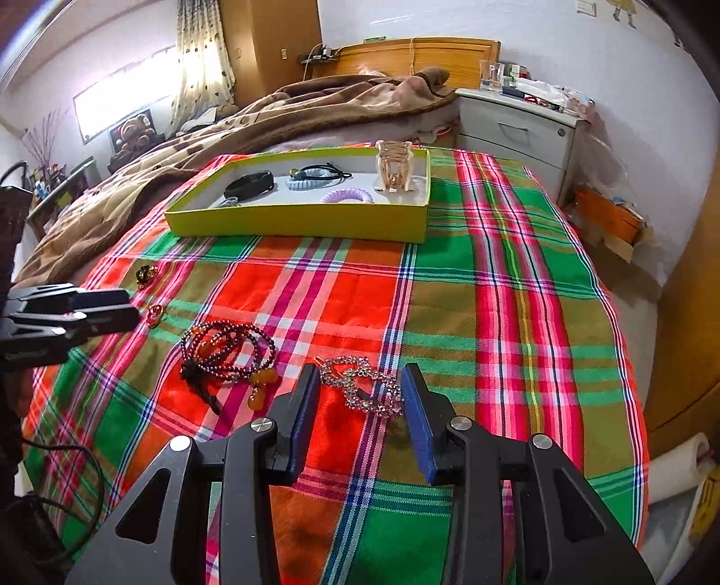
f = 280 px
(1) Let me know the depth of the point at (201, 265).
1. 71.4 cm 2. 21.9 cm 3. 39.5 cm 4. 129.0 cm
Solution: 2
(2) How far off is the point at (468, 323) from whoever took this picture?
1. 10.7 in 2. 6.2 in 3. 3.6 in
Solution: 2
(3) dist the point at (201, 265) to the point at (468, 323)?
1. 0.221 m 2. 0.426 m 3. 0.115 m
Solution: 1
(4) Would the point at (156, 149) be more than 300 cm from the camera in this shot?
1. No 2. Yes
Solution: 1
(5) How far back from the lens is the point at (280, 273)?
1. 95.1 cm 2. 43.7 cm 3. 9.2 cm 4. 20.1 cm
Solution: 4
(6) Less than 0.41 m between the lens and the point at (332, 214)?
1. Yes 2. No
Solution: 1
